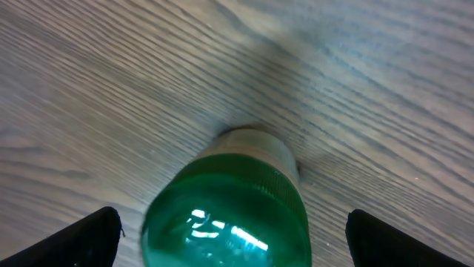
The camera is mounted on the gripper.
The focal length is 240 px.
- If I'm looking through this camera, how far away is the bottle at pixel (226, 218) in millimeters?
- About 80 mm.
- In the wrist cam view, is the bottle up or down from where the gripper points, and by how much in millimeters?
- It's 11 mm up.
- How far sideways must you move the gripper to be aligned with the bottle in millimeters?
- For the bottle: 3 mm to the left.
